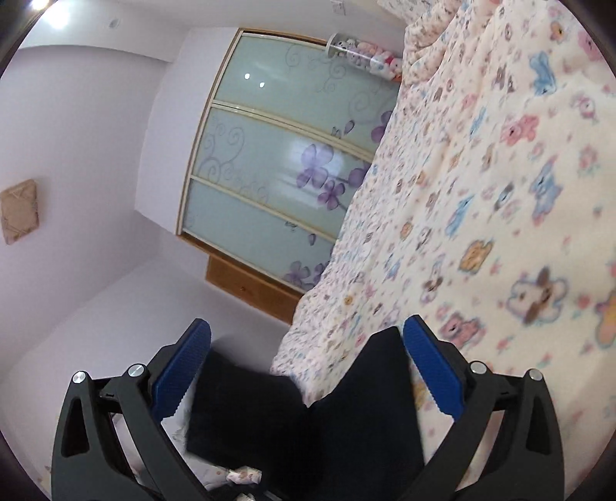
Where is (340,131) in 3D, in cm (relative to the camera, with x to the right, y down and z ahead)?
(29.2, -107.1, 191.9)

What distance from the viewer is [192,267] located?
3.566 metres

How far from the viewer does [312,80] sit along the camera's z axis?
1.768 m

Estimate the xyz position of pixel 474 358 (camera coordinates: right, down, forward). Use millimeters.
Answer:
(103, 66, 109)

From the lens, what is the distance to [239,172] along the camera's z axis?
2.272 m

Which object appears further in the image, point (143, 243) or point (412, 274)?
point (143, 243)

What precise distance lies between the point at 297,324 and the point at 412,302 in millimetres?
1024

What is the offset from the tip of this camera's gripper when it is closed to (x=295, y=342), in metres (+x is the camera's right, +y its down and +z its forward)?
(-0.055, 0.364, 0.856)

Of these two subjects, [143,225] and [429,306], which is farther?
[143,225]

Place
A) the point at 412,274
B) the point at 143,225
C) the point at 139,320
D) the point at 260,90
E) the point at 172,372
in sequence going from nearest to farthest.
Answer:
the point at 172,372, the point at 412,274, the point at 260,90, the point at 139,320, the point at 143,225

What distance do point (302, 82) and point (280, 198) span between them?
46.28 inches

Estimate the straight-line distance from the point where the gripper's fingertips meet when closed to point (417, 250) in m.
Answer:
0.208

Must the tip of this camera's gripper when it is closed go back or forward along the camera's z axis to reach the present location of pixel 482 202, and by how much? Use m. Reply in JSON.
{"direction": "forward", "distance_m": 0.039}

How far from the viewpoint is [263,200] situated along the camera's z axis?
2.347 m

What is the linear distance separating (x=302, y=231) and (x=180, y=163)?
164.1 cm

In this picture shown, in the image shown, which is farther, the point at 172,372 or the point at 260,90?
the point at 260,90

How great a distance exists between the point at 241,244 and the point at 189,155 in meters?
1.192

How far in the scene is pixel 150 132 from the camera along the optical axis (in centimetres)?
224.5

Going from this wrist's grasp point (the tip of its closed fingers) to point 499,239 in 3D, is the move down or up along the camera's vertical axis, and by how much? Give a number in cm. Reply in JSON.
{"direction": "up", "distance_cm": 4.5}

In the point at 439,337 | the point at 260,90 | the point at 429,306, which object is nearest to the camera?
the point at 439,337

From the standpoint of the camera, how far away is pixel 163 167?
2.388 meters

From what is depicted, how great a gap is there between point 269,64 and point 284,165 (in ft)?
3.585

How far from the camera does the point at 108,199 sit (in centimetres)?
213.6

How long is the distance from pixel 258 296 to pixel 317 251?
1527 millimetres

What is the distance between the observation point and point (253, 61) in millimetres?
1771

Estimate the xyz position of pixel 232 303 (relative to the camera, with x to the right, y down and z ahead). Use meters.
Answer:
(-1.201, 0.832, 3.562)

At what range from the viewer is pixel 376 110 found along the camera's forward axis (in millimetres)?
1769
